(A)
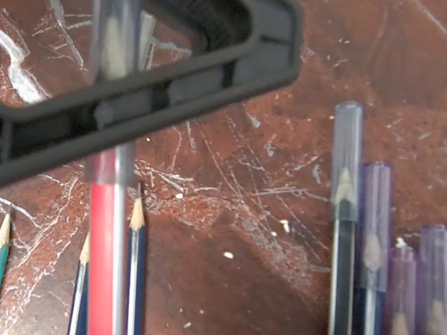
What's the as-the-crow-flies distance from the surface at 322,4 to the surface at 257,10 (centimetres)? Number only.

14.0

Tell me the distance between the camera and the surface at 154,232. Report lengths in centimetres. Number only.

17.0

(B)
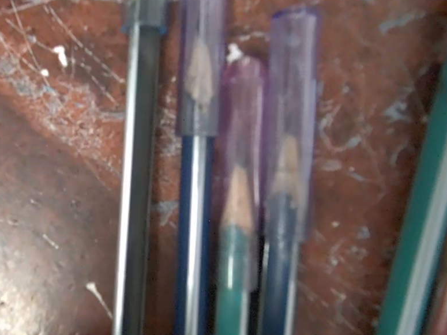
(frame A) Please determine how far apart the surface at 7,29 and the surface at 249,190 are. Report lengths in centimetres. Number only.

14.8

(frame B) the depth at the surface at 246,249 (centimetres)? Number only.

9.2

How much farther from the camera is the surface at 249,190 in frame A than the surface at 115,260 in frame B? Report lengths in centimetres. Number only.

8.5

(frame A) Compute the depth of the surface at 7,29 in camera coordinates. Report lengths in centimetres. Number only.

18.7

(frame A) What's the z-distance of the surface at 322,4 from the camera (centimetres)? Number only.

20.2

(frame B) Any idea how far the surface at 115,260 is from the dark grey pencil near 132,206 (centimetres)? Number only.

1.5

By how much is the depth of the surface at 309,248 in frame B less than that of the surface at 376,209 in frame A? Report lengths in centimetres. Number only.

7.0

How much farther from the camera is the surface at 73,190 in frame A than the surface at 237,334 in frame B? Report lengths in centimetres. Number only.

7.7

